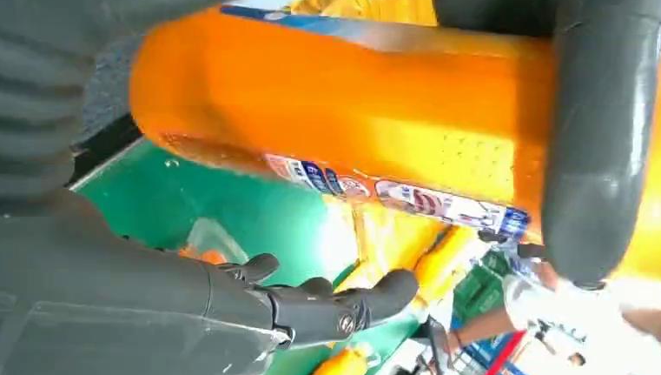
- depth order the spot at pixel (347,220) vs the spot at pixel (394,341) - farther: The spot at pixel (394,341).
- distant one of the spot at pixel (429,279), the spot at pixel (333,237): The spot at pixel (429,279).
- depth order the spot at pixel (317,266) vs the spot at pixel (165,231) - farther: The spot at pixel (317,266).
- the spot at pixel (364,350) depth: 25.4 inches.
